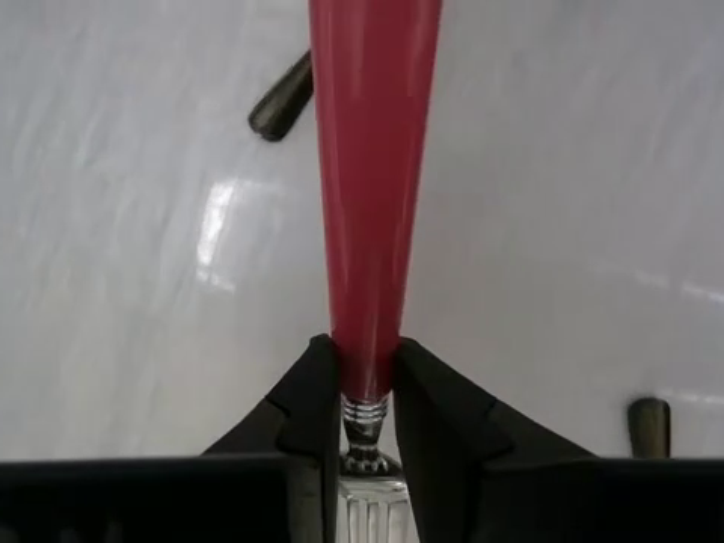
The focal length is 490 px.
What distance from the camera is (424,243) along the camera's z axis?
0.883ft

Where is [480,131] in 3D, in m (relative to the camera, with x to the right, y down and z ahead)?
(0.063, -0.075, 0.271)

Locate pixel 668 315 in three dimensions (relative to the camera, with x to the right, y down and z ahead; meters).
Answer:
(0.168, 0.025, 0.281)

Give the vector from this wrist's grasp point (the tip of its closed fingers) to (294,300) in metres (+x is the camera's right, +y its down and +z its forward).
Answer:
(-0.038, -0.004, 0.153)

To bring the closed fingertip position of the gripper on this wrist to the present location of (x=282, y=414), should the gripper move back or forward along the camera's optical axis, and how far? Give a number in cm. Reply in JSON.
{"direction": "back", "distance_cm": 4.0}

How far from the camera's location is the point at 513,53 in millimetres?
269

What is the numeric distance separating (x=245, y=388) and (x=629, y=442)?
0.700 feet

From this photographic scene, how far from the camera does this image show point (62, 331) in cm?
25.1

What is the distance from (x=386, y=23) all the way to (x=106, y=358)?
0.826 feet

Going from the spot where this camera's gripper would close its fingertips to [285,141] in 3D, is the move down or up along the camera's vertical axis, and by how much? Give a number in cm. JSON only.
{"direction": "up", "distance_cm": 9.1}

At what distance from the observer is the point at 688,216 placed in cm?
28.2

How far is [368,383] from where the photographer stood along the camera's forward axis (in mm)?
96

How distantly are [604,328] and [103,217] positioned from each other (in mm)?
280

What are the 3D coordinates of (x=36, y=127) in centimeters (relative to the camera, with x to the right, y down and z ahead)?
(-17.6, -7.8, 25.0)

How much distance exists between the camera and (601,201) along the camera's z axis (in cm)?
27.8

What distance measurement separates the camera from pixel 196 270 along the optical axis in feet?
0.847

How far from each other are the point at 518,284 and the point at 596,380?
2.71 inches

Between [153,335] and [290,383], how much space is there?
0.203 m

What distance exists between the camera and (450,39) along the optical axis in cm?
26.5

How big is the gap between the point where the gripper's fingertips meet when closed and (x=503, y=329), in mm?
180

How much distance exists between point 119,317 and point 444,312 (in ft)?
0.578

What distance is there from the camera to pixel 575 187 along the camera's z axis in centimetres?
27.7
